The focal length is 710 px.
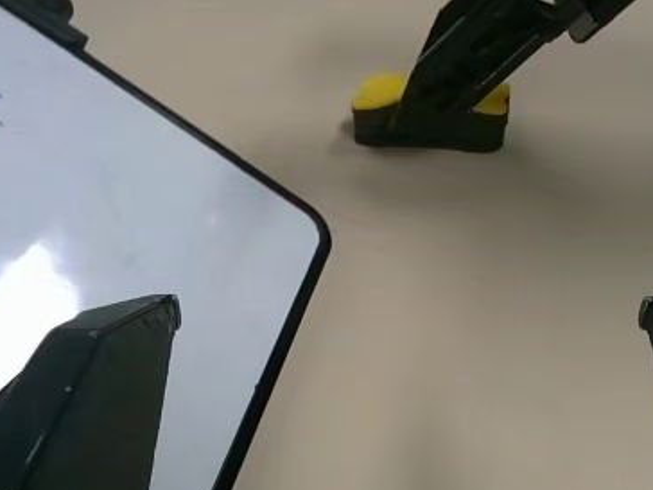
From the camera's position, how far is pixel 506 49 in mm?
286

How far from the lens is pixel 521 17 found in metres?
0.270

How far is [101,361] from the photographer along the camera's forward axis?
7.4 cm

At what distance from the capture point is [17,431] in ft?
0.206

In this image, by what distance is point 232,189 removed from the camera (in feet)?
0.749

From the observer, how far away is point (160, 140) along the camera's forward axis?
0.727 ft

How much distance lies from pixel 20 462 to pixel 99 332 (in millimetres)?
19

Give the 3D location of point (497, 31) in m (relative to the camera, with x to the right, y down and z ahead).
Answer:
(0.067, -0.084, 0.279)

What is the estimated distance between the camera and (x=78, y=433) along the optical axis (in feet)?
0.220

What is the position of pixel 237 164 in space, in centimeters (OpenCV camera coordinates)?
(-2.9, -2.7, 23.6)

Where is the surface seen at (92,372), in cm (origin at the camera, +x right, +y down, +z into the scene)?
(-2.3, 1.3, 7.1)

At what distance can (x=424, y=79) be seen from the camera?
0.312 metres

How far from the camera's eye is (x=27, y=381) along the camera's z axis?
69 millimetres
